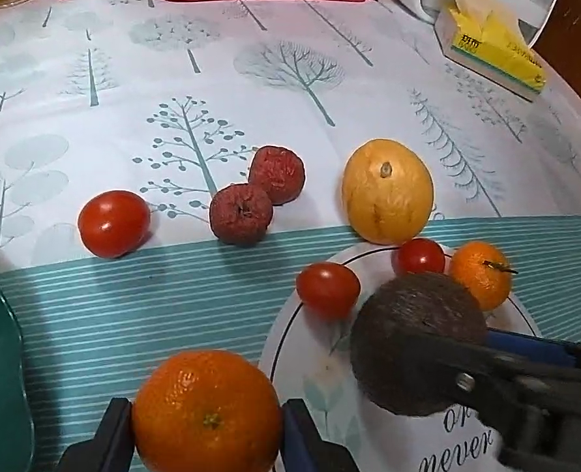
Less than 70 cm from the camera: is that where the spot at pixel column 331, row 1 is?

yes

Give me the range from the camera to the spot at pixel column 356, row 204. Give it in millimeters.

203 mm

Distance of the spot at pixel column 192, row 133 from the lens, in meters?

0.251 m

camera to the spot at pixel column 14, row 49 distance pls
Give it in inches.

11.5 in

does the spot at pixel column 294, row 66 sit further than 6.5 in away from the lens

yes

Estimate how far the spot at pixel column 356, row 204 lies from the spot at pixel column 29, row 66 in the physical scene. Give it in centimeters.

29.5 cm

